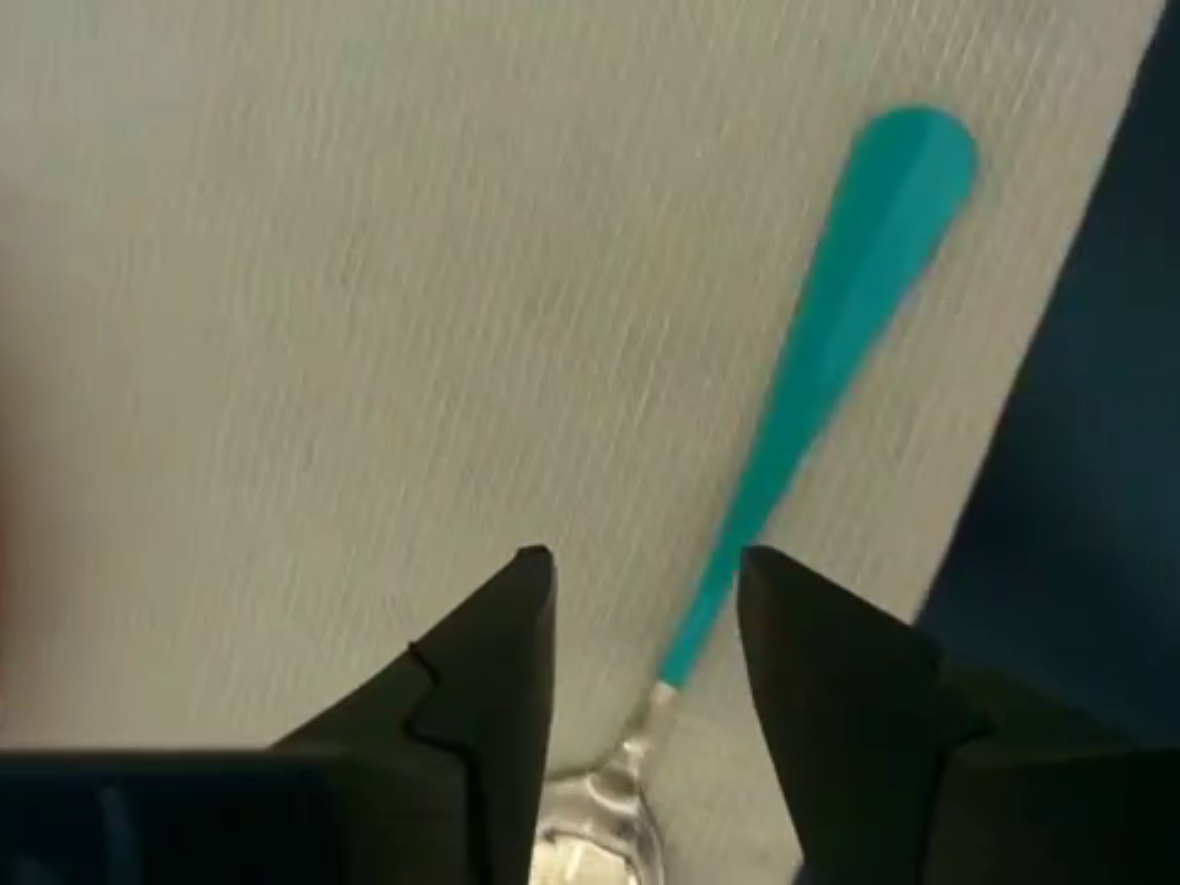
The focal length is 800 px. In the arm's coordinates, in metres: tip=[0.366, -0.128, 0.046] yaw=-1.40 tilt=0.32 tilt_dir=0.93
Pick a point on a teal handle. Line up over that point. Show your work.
Teal handle: at (849, 279)
Going straight down, the gripper lands at: (689, 519)
Gap right in the picture ≈ 0.028 m
Gap up in the picture ≈ 0.045 m
Picture right, in the arm's axes = (cos(yaw), sin(yaw)) = (cos(-1.40), sin(-1.40)) = (0.170, -0.985)
Picture up, in the arm's axes = (-sin(yaw), cos(yaw)) = (0.985, 0.170)
Move = gap right * picture right + gap up * picture up = 0.028 * (0.170, -0.985) + 0.045 * (0.985, 0.170) = (0.049, -0.020) m
Goal = tip + move = (0.366, -0.128) + (0.049, -0.020) = (0.415, -0.148) m
Length of the move = sqrt(0.049^2 + (-0.020)^2) = 0.053 m
Lined up before moving (within 0.02 m)? 0.053 >= 0.02, so no
